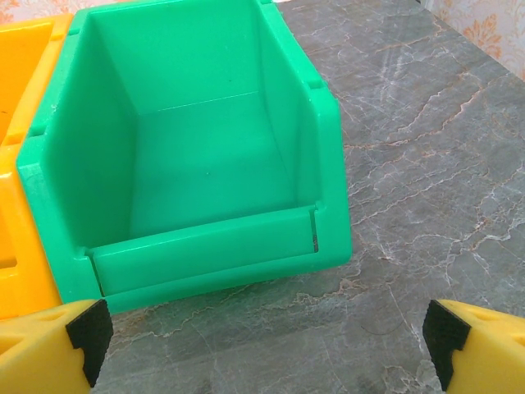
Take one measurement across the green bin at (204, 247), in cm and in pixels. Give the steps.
Actual size ≈ 12.1 cm
Edge pixels: (20, 178), (339, 110)
Size in the image = √((339 - 20)² + (178 - 110)²) = 326 px
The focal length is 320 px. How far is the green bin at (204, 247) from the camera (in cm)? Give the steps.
Distance from the camera = focal length · actual size / size in the image = 320 · 12.1 / 326 = 11.9 cm
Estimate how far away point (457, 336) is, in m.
0.08
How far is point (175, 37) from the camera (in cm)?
21.5
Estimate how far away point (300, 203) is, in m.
0.18
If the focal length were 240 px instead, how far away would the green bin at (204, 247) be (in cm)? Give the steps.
Distance from the camera = focal length · actual size / size in the image = 240 · 12.1 / 326 = 8.9 cm
